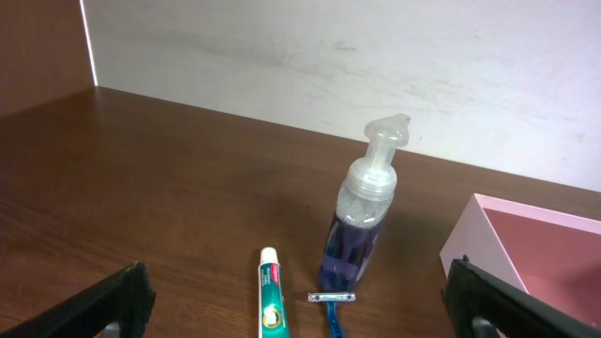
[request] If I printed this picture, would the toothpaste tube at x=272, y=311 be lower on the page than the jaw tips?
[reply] Yes.
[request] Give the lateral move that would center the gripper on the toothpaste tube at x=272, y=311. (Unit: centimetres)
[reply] For the toothpaste tube at x=272, y=311: 2.3 centimetres to the left.
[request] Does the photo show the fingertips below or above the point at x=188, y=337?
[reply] In the photo, the fingertips are above the point at x=188, y=337.
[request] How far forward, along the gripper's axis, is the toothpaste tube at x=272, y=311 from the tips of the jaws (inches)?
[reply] Close to 4.1 inches.
